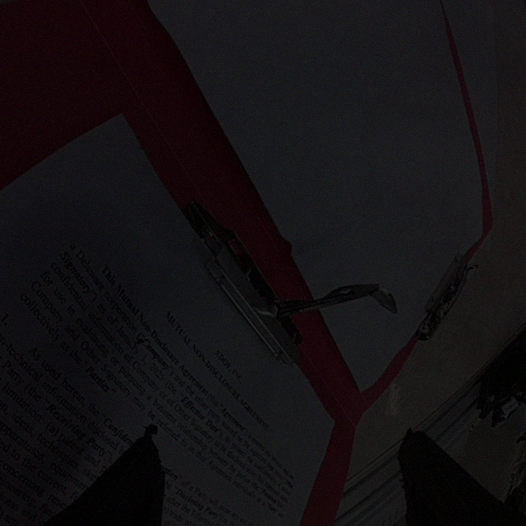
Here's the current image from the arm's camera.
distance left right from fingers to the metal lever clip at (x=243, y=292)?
Left by 15 mm.
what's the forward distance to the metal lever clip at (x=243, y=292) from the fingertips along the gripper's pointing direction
86 mm.
